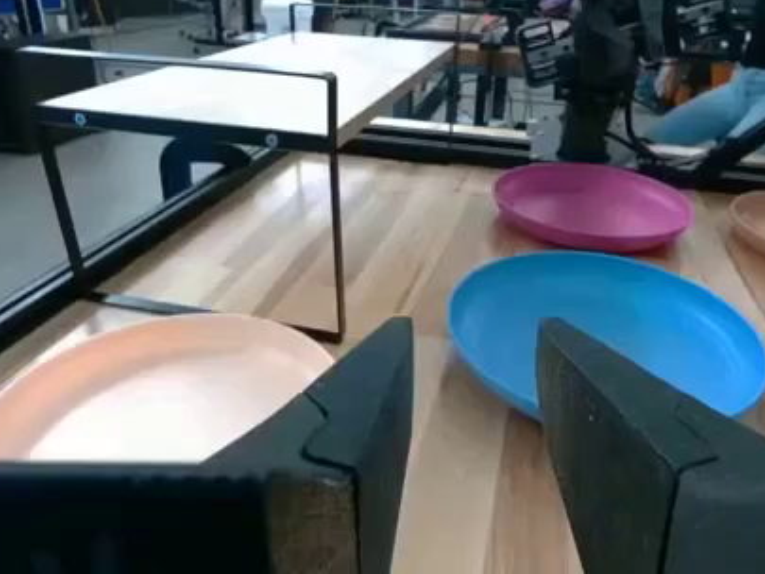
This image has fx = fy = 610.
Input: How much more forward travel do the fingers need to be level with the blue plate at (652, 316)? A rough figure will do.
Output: about 0.30 m
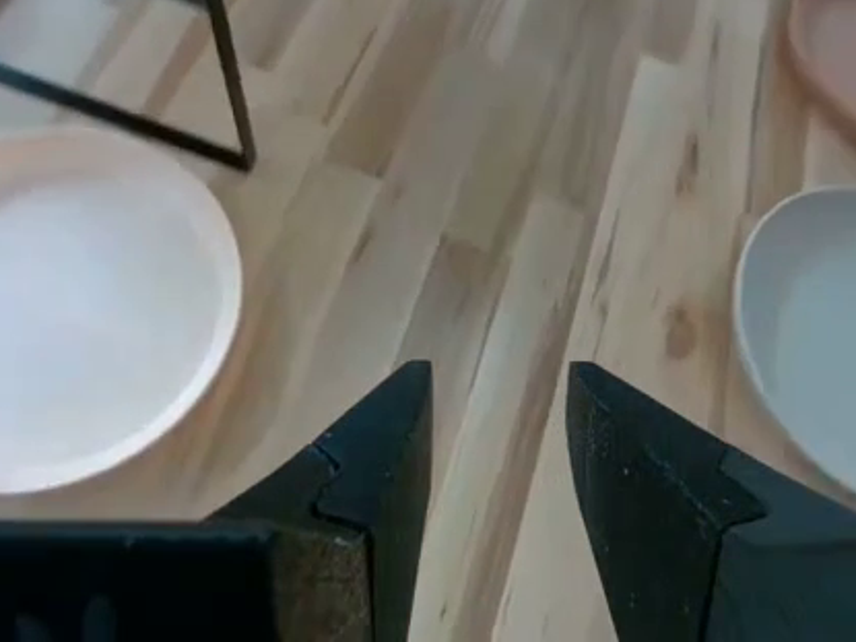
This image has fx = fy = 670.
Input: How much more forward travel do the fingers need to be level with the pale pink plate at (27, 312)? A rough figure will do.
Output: about 0.21 m
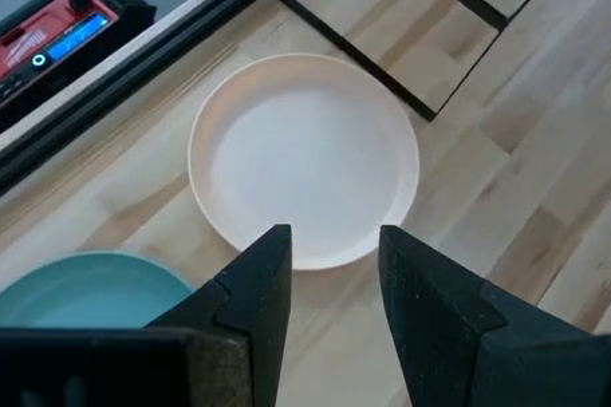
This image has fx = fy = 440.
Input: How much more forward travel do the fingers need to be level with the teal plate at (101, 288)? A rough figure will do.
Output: about 0.17 m
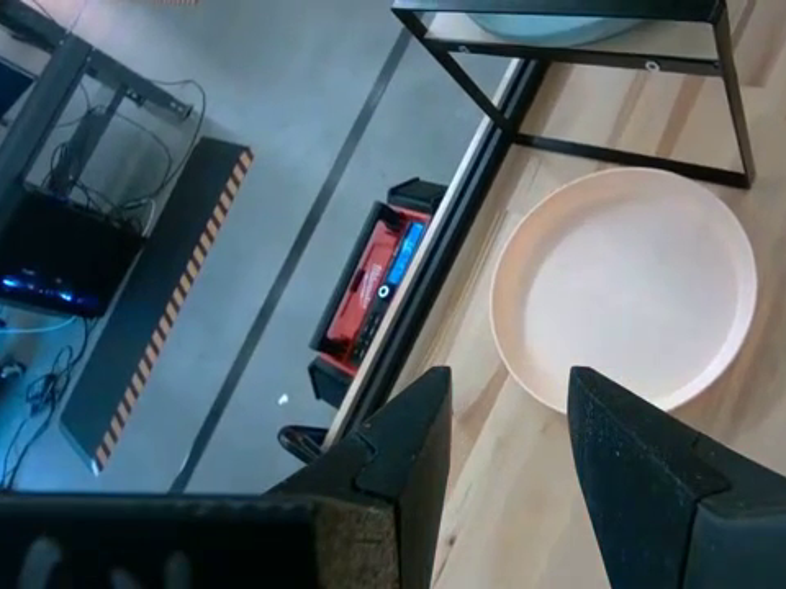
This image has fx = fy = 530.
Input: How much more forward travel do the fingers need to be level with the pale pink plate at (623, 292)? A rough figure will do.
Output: about 0.27 m
